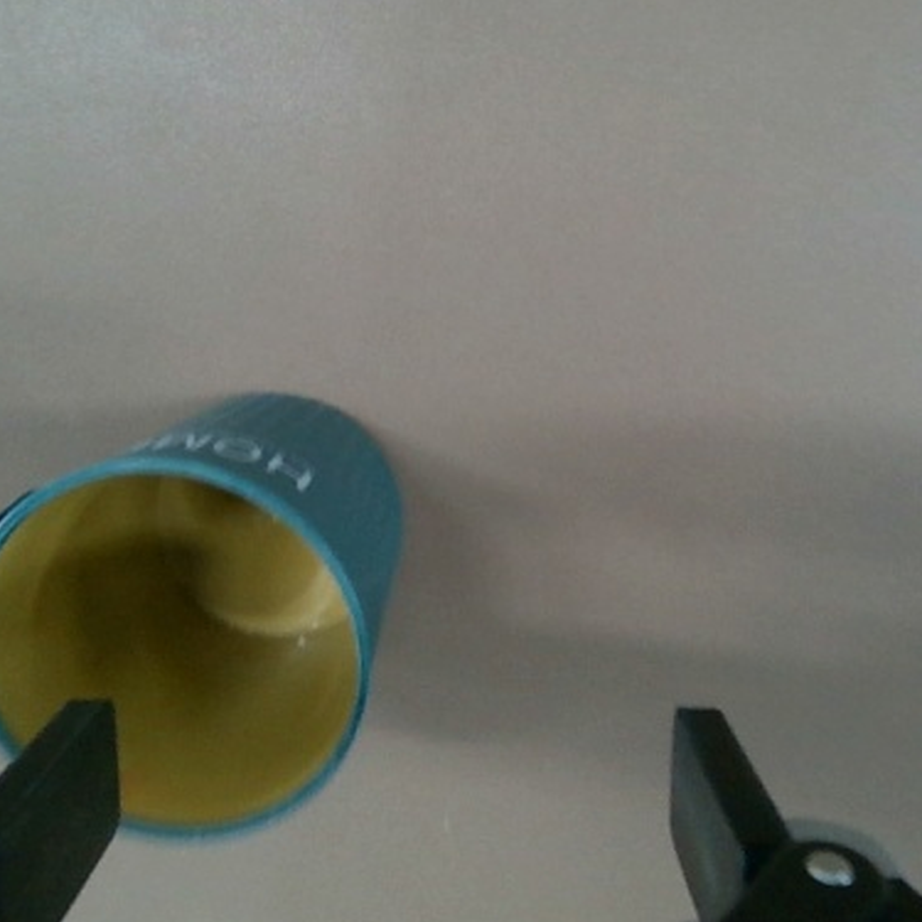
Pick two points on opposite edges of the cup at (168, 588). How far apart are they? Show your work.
True size ~ 8.3 cm
Edge pixels: (104, 460), (280, 812)
Apparent size = sqrt((280 - 104)**2 + (812 - 460)**2) = 394 px
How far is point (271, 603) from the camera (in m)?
0.29
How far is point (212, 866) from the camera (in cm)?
30.4
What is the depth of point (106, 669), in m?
0.24
